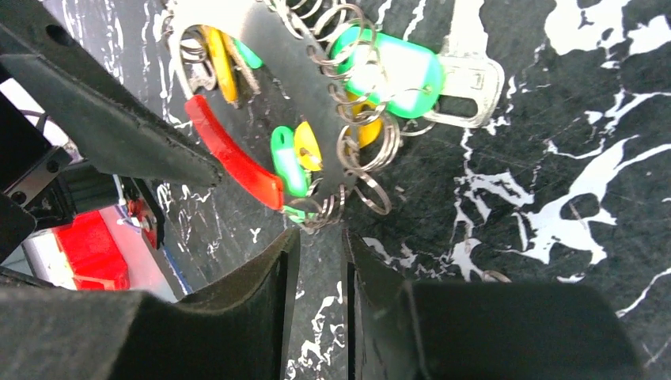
hey which is further back, pixel (308, 237) or pixel (399, 40) -> pixel (308, 237)
Pixel (384, 31) — depth (centimetres)? -> 11.6 centimeters
When you look at this picture and think about how far things are from the camera, which would you say is nearer, pixel (430, 184) or pixel (196, 361)? -> pixel (196, 361)
Ranking pixel (278, 141) and pixel (508, 176) by distance from the camera, which comes out farther? -> pixel (278, 141)
Tell me how far it is between pixel (430, 184) and pixel (384, 31). (in centimetres) -> 5.5 centimeters
